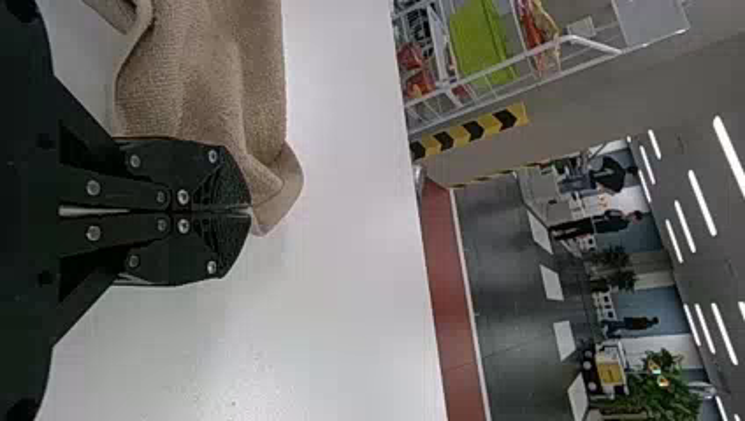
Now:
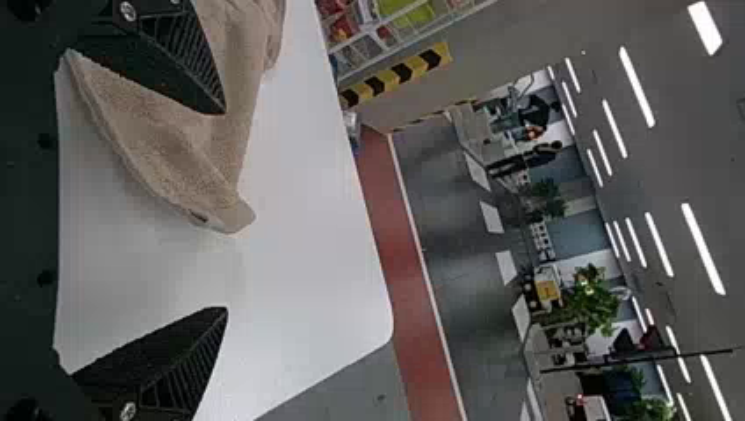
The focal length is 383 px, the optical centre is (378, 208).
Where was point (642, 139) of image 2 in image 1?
[733, 218]
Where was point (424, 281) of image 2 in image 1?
[472, 344]
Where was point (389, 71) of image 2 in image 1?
[460, 127]
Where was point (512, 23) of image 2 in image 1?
[598, 89]
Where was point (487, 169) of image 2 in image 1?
[550, 230]
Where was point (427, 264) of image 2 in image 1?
[477, 326]
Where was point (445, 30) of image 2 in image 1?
[525, 93]
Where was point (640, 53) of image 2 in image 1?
[740, 124]
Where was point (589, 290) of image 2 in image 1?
[663, 381]
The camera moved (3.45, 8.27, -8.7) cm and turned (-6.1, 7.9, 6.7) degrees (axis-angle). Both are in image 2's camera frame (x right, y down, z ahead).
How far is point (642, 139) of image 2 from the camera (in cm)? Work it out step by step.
Match in image 1: (733, 218)
Lens distortion: small
Corrected for the turn = (733, 218) rotated by (6.1, -7.9, -6.7) degrees = (644, 144)
Shift in y = 144 - 139 = 5 px, too small to triangulate
Depth by eye ~ 612.3 cm
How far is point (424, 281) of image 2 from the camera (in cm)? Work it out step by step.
Match in image 1: (472, 344)
Lens distortion: small
Corrected for the turn = (472, 344) rotated by (6.1, -7.9, -6.7) degrees = (428, 289)
Shift in y = 289 - 281 = 8 px, too small to triangulate
Depth by eye ~ 304.8 cm
